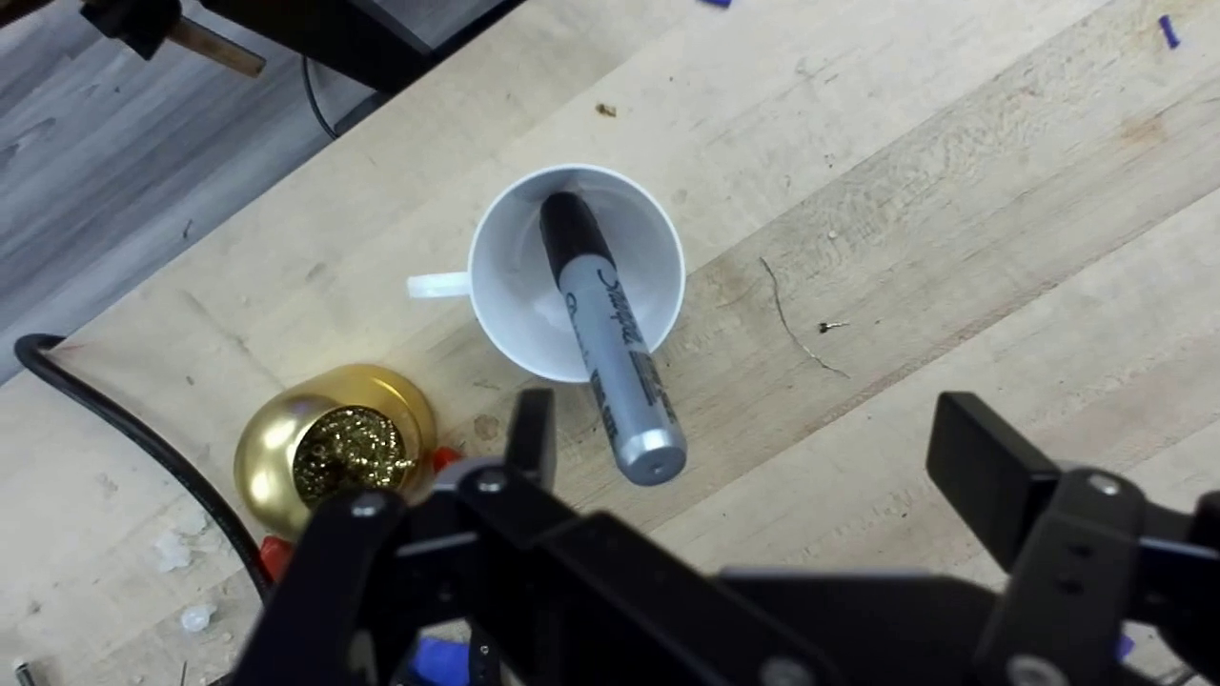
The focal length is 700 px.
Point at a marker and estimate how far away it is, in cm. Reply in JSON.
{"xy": [629, 392], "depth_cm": 20.1}
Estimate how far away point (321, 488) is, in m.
0.27
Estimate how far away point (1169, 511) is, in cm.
11.7
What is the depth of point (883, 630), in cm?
8.7
